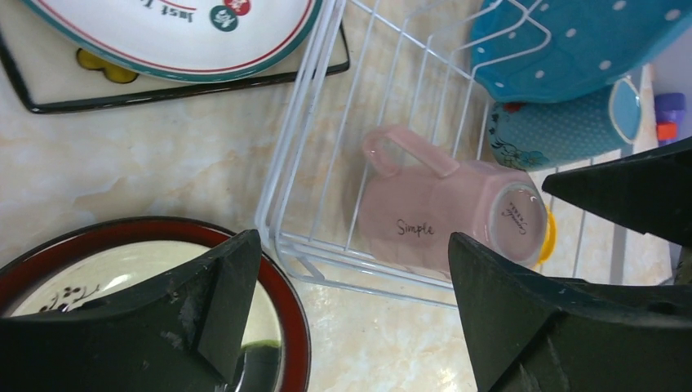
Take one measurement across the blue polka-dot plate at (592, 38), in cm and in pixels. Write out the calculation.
Physical size: about 15.4 cm
Opposite edges: (472, 51), (660, 51)
Apparent size = 660 - 472 = 188 px
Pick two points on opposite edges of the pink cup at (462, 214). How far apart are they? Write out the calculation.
Physical size: about 12.1 cm
Opposite edges: (367, 186), (543, 238)
Apparent size = sqrt((543 - 367)^2 + (238 - 186)^2) = 184 px
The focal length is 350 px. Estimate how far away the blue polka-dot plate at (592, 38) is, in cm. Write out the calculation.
Distance from the camera = focal length * physical size / apparent size = 350 * 15.4 / 188 = 28.7 cm
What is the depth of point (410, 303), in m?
0.33
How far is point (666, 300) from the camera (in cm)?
11.2
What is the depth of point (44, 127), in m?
0.20
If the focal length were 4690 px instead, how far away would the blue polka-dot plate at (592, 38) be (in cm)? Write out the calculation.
Distance from the camera = focal length * physical size / apparent size = 4690 * 15.4 / 188 = 384.2 cm
